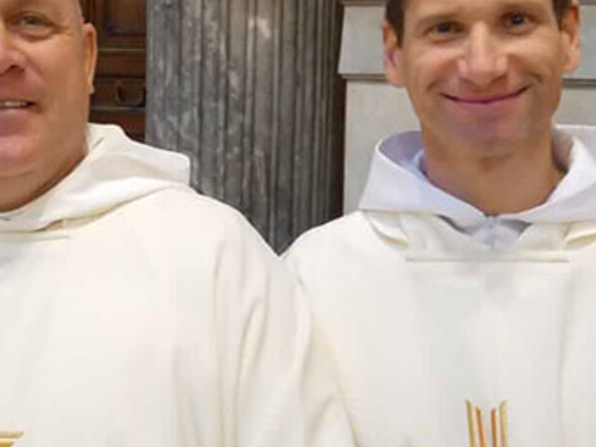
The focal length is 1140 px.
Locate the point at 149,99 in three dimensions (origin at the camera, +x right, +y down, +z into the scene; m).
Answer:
(-0.57, -0.48, 4.32)

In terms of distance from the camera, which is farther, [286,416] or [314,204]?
[314,204]

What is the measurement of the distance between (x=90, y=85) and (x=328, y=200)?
254cm

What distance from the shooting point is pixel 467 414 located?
5.73ft

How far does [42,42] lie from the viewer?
169cm

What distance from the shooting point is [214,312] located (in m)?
1.67

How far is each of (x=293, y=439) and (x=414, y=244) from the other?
16.2 inches

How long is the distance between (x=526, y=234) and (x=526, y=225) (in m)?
0.04

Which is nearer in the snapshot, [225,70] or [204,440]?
[204,440]

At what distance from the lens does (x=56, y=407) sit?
1.64 metres

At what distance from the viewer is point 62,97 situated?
1.72 metres

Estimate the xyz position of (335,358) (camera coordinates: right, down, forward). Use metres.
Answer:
(0.06, 0.21, 1.82)

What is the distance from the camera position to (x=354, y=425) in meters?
1.79

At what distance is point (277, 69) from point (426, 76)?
247 cm

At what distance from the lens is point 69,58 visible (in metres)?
1.72

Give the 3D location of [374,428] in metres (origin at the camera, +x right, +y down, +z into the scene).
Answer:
(0.12, 0.32, 1.77)

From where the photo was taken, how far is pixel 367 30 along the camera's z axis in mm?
3354

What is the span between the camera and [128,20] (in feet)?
19.8

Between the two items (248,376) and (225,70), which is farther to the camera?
(225,70)

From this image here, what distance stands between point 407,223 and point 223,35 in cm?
241

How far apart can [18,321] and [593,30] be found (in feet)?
6.49
